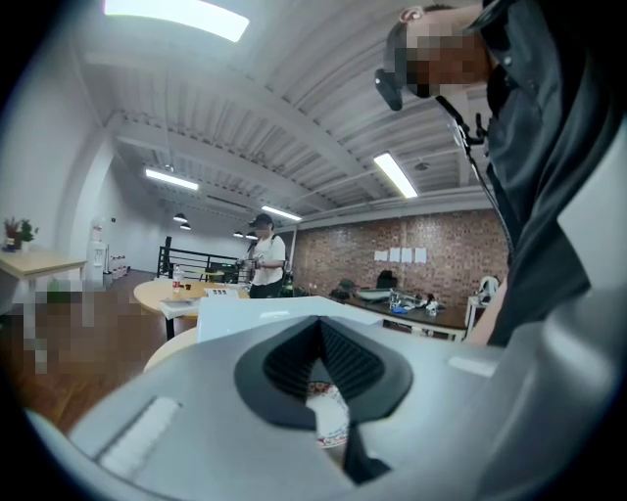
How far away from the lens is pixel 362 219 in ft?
11.71

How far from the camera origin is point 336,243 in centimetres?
407.3

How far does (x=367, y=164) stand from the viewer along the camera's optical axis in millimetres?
2264

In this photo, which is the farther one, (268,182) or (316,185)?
(316,185)

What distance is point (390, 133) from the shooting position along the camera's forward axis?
153.2cm

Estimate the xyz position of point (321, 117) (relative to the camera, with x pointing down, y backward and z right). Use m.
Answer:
(-1.580, -1.483, 0.079)

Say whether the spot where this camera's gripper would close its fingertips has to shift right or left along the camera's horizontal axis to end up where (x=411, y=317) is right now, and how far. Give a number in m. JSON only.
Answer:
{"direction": "right", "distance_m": 0.745}

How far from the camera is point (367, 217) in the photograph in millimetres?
3479

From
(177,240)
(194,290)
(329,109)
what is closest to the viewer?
(194,290)

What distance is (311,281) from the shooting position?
4.51m

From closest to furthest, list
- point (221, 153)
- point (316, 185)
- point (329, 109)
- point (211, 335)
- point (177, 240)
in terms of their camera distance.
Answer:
point (211, 335) → point (329, 109) → point (221, 153) → point (316, 185) → point (177, 240)

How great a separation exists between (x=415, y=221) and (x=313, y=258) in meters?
3.02

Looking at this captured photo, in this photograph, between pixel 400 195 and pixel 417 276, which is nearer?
pixel 417 276

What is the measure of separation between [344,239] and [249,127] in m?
3.19

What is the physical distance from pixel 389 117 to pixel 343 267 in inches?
126.39

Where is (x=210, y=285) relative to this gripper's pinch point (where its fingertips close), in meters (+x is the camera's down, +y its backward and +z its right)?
(0.363, -1.232, -1.118)

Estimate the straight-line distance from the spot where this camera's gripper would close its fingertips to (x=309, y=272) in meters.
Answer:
4.60

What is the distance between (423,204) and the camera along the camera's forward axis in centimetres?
253.6

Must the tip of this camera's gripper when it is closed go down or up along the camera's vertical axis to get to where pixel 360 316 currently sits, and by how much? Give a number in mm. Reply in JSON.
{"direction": "down", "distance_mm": 139}

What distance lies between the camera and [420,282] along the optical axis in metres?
2.38

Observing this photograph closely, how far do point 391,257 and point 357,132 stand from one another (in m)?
2.40

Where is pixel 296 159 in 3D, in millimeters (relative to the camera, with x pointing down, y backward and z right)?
(-1537, -2378, -335)

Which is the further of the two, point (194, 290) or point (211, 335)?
point (194, 290)

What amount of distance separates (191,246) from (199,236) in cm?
43.3

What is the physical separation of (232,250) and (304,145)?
4303mm

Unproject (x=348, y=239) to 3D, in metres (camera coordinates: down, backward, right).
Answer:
(-0.175, -3.798, 0.859)

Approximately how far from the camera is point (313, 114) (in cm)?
145.1
